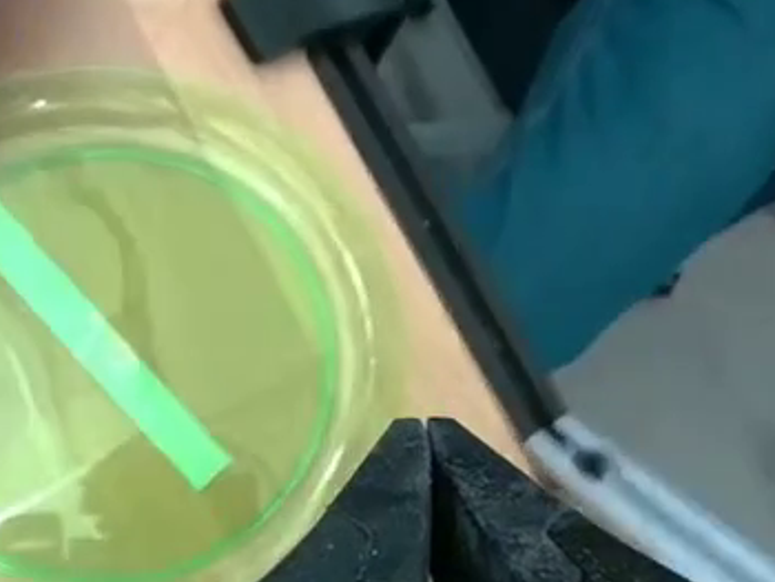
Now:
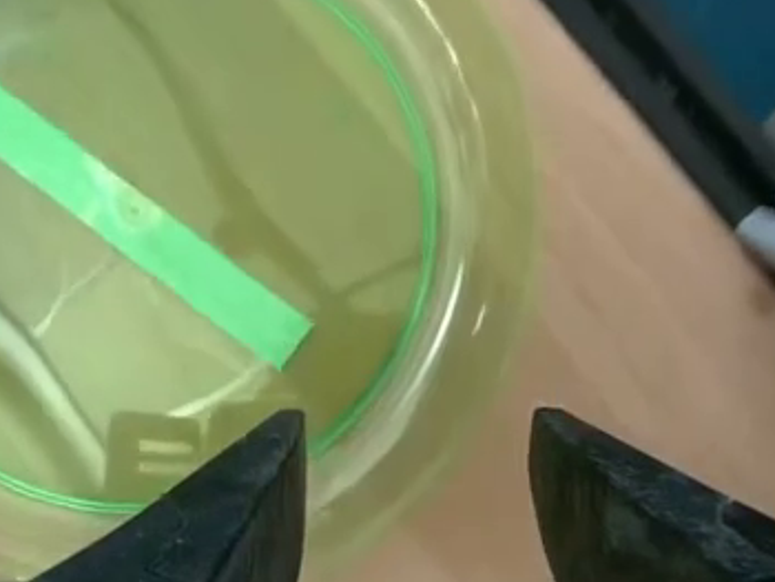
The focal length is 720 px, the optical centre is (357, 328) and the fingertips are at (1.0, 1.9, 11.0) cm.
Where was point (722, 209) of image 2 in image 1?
[518, 426]
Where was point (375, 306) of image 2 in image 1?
[277, 455]
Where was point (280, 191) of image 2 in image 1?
[224, 361]
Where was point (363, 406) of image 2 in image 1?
[256, 526]
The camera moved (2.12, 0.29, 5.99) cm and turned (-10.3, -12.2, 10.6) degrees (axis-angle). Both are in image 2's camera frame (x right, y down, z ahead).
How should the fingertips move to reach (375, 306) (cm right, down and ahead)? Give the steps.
Same point in image 1: (277, 455)
Lens distortion: small
With the camera's turn undone = (277, 455) rotated by (10.3, 12.2, -10.6) degrees = (443, 323)
Shift in x = 443 - 375 = 68 px
Pixels from centre = 443 - 357 = 86 px
Depth = (focal length * move right - pixels from centre * move ahead) / shift = (720 * 2.12 - 86 * 5.99) / 68 = (1526.4 - 515.14) / 68 = 1011.26 / 68 = 14.9 cm
Right of the camera = (x - centre x) * depth / focal length = (375 - 357) * 14.9 / 720 = 0.4 cm
Down from the camera = (y - centre y) * depth / focal length = (306 - 328) * 14.9 / 720 = -0.5 cm
Offset = (right, down, depth) - fingertips = (0.4, -0.5, 14.9) - (1.0, 1.9, 11.0) = (-0.6, -2.4, 3.9) cm
Between the fingers? no
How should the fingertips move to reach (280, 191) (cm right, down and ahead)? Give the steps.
Same point in image 1: (224, 361)
Lens distortion: small
With the camera's turn undone = (224, 361) rotated by (10.3, 12.2, -10.6) degrees = (374, 241)
Shift in x = 374 - 280 = 94 px
Pixels from centre = 374 - 357 = 17 px
Depth = (focal length * move right - pixels from centre * move ahead) / shift = (720 * 2.12 - 17 * 5.99) / 94 = (1526.4 - 101.83) / 94 = 1424.57 / 94 = 15.2 cm
Right of the camera = (x - centre x) * depth / focal length = (280 - 357) * 15.2 / 720 = -1.6 cm
Down from the camera = (y - centre y) * depth / focal length = (191 - 328) * 15.2 / 720 = -2.9 cm
Offset = (right, down, depth) - fingertips = (-1.6, -2.9, 15.2) - (1.0, 1.9, 11.0) = (-2.6, -4.8, 4.2) cm
Between the fingers? no
